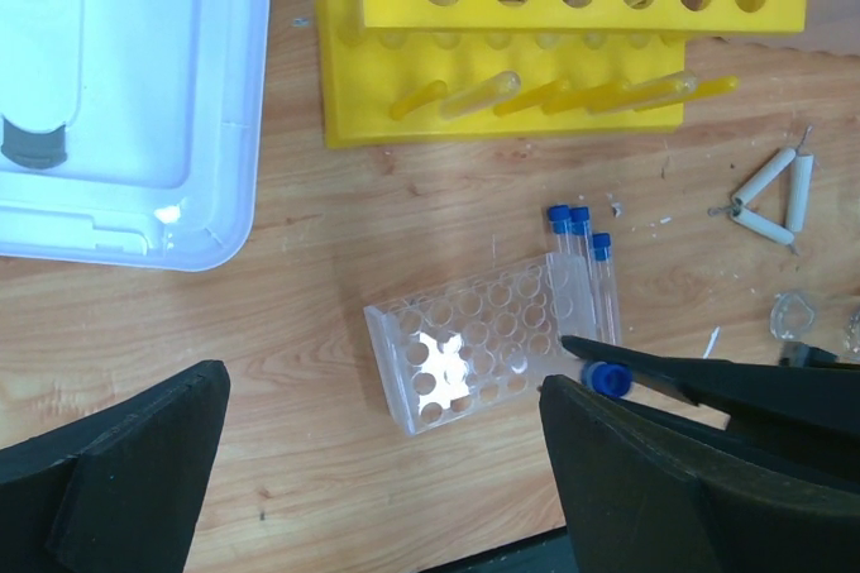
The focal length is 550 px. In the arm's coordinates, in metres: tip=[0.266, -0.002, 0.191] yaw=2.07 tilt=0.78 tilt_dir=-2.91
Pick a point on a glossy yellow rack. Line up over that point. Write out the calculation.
Glossy yellow rack: at (447, 70)
Spot straight below the gripper: (307, 300)
Error right in the image ≈ 0.077 m
Error up in the image ≈ 0.132 m
Image right, in the arm's axes = (cos(yaw), sin(yaw)) = (cos(2.07), sin(2.07)) = (-0.479, 0.878)
Image up, in the arm's axes = (-sin(yaw), cos(yaw)) = (-0.878, -0.479)
Move = error right × image right + error up × image up = 0.077 × (-0.479, 0.878) + 0.132 × (-0.878, -0.479) = (-0.153, 0.004) m
Target = tip + move = (0.266, -0.002) + (-0.153, 0.004) = (0.113, 0.002) m
Length of the move = √((-0.153)² + 0.004²) = 0.153 m
Already lined up (within 0.02 m)? 0.153 ≥ 0.02, so no
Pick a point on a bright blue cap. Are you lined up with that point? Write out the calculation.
Bright blue cap: at (607, 378)
Spot straight below the gripper: (307, 300)
Error right in the image ≈ 0.094 m
Error up in the image ≈ -0.012 m
Image right, in the arm's axes = (cos(yaw), sin(yaw)) = (cos(2.07), sin(2.07)) = (-0.479, 0.878)
Image up, in the arm's axes = (-sin(yaw), cos(yaw)) = (-0.878, -0.479)
Move = error right × image right + error up × image up = 0.094 × (-0.479, 0.878) + (-0.012) × (-0.878, -0.479) = (-0.034, 0.088) m
Target = tip + move = (0.266, -0.002) + (-0.034, 0.088) = (0.232, 0.086) m
Length of the move = √((-0.034)² + 0.088²) = 0.094 m
Lined up (within 0.02 m)? 0.094 ≥ 0.02, so no
